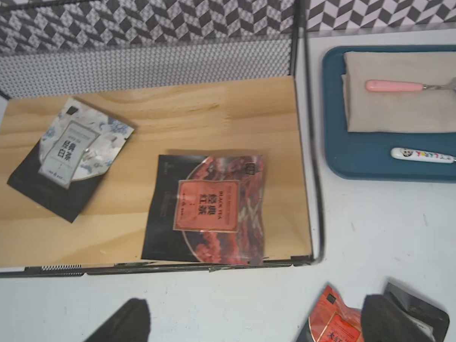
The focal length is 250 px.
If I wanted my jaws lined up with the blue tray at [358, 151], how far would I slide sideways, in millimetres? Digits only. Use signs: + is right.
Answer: 184
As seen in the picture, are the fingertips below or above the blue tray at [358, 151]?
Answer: below
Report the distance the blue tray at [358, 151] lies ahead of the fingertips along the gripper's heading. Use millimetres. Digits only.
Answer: 289
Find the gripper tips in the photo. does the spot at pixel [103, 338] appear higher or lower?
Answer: lower
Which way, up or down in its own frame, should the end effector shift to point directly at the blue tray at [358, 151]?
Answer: down
